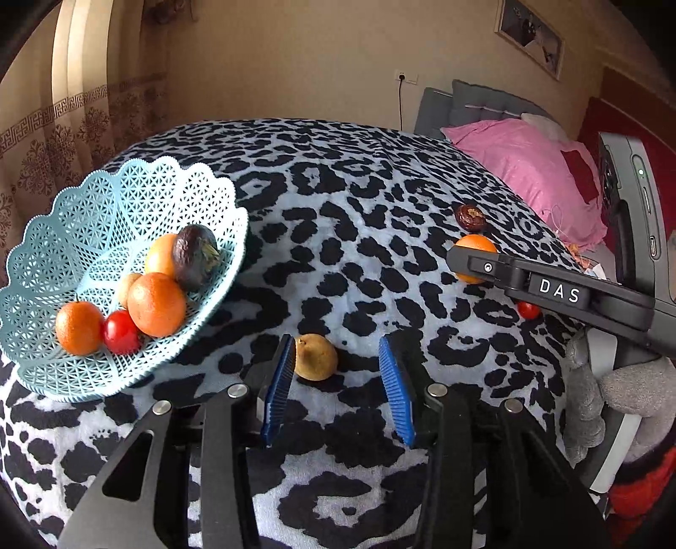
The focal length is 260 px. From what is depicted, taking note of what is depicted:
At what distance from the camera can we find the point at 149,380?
117 millimetres

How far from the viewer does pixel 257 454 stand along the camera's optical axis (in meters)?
0.104

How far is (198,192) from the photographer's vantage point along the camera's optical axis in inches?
7.63

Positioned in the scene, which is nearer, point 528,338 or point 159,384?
point 159,384

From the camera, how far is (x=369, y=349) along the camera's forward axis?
16.6 centimetres

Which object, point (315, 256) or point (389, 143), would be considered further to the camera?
point (389, 143)

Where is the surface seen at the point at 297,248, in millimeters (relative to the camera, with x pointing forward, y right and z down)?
(219, -32, -24)

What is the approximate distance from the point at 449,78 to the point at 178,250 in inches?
82.59

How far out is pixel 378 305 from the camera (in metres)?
0.190

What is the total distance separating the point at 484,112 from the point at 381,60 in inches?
32.18

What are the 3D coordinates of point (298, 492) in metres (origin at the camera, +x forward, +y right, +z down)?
(0.094, -0.018, 0.105)

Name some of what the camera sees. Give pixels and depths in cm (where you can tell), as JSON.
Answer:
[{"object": "pink pillow", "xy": [520, 165], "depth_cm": 96.5}, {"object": "held orange", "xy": [476, 241], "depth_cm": 17.1}, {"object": "small red fruit", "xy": [528, 311], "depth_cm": 20.0}, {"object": "blue lattice basket", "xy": [85, 220]}]

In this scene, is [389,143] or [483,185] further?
[389,143]

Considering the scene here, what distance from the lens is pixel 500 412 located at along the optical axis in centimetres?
6.2

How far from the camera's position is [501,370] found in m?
0.163

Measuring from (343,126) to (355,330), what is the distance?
18.20 inches

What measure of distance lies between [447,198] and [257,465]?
369 millimetres

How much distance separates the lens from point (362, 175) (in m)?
0.325
